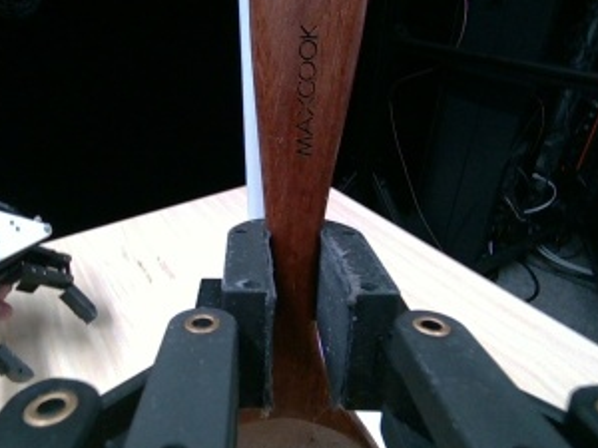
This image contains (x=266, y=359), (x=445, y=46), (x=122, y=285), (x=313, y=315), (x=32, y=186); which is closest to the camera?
(x=266, y=359)

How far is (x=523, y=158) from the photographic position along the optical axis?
1.520 meters

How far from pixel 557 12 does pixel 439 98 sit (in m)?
0.371

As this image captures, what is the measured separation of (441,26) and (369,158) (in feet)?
1.425

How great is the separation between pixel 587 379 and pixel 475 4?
1081 mm

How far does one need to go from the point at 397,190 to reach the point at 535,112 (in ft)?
1.588

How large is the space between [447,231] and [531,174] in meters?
0.385

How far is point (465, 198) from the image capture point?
1434 mm

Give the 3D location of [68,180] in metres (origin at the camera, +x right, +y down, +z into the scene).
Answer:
(-0.598, -0.114, 1.063)

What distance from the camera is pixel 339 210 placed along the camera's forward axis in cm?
65.1

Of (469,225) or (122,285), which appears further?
(469,225)

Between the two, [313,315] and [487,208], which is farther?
[487,208]

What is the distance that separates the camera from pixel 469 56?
1.155m

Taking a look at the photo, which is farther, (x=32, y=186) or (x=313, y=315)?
(x=32, y=186)

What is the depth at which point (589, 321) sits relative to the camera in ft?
4.869

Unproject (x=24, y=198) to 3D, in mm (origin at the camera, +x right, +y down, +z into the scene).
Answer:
(-690, -65, 1017)

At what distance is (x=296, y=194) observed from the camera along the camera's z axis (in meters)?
0.089

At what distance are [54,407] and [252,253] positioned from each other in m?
0.044

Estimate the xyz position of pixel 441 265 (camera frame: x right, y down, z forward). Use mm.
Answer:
(171, 51, 549)

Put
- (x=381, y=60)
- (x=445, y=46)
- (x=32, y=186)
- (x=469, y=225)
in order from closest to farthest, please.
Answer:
1. (x=32, y=186)
2. (x=445, y=46)
3. (x=381, y=60)
4. (x=469, y=225)

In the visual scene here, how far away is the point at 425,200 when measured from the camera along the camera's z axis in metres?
1.564

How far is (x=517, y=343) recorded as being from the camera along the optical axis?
449mm

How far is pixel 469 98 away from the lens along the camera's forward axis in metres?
1.320
